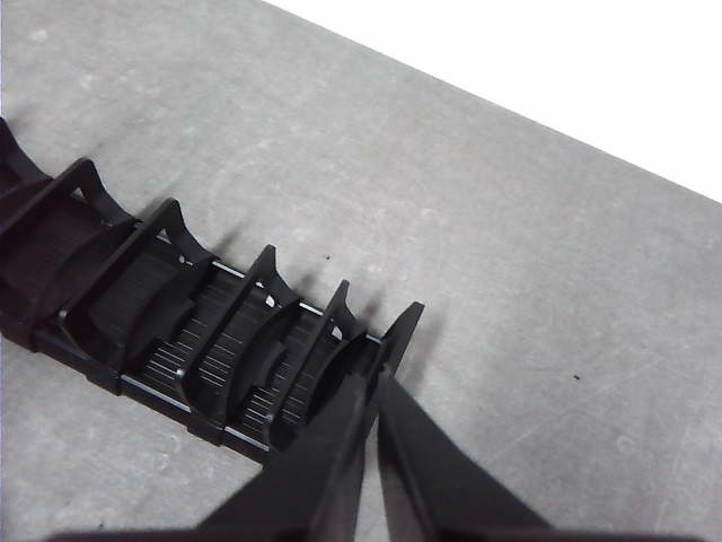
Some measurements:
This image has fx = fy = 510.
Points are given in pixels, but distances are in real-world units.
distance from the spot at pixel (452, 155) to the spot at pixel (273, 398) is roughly 0.315 m
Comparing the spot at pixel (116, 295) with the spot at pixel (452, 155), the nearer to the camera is the spot at pixel (116, 295).
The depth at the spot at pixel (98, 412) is 0.330 m.
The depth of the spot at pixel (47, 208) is 0.329 m.
